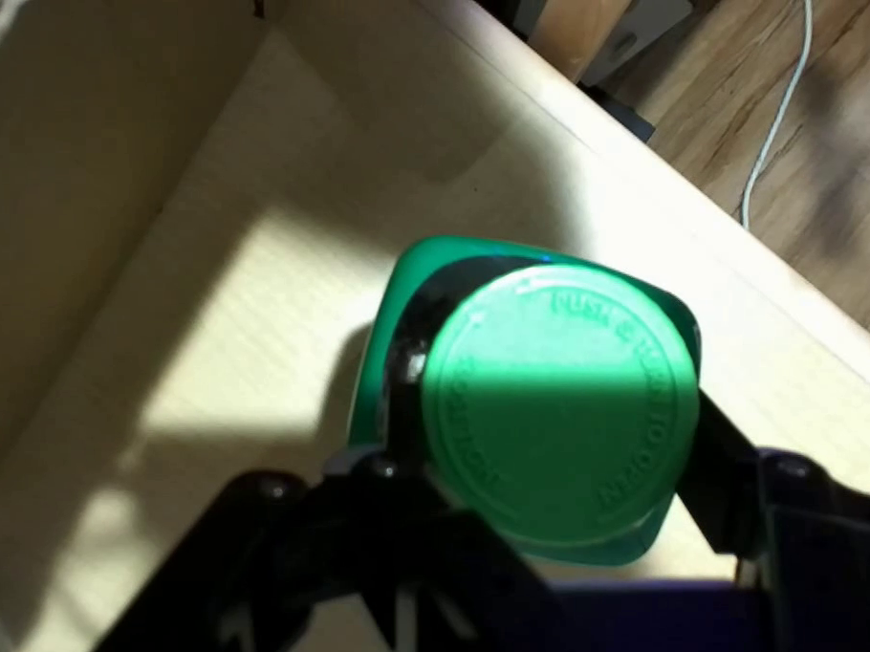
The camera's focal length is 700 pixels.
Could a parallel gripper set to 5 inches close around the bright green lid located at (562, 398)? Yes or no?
yes
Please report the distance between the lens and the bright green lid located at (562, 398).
138 millimetres or so.
